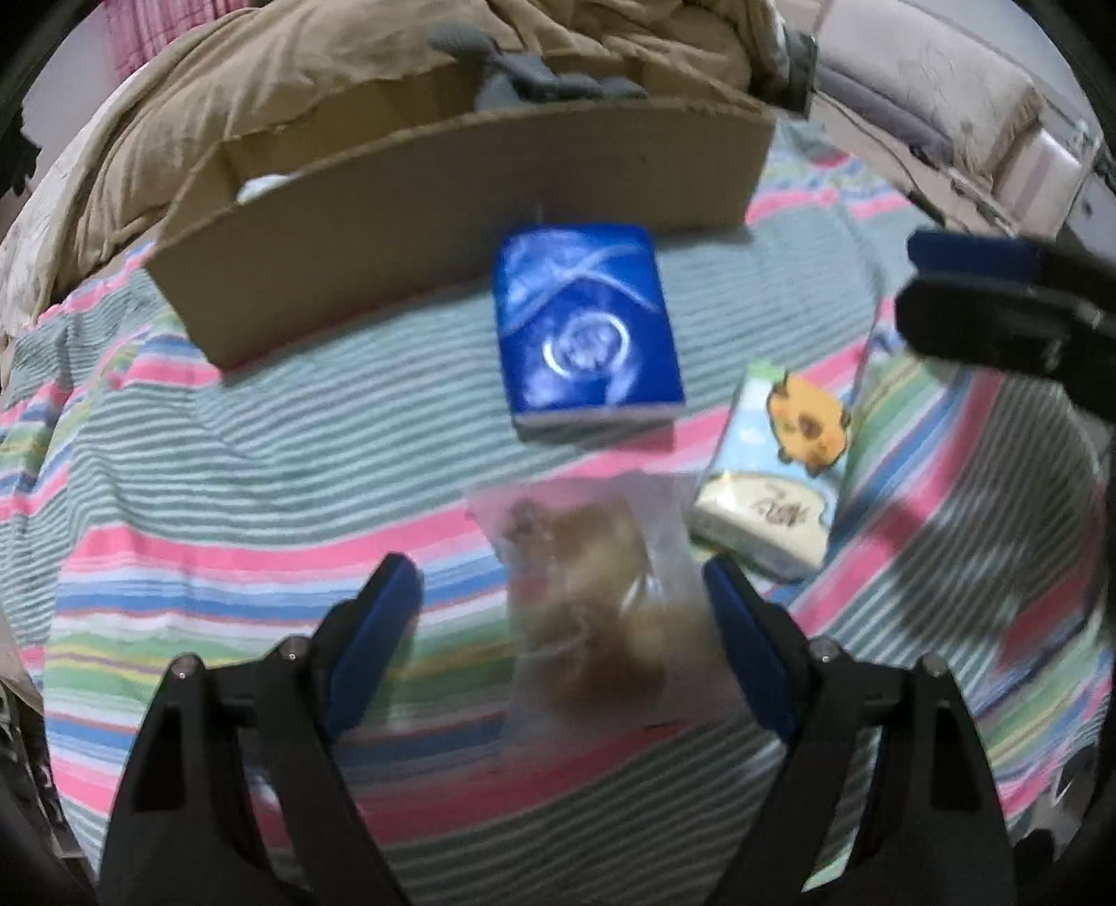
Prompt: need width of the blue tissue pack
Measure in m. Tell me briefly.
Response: Maybe 0.054 m.

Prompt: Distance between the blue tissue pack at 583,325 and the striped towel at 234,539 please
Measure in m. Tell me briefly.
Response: Close to 0.128 m.

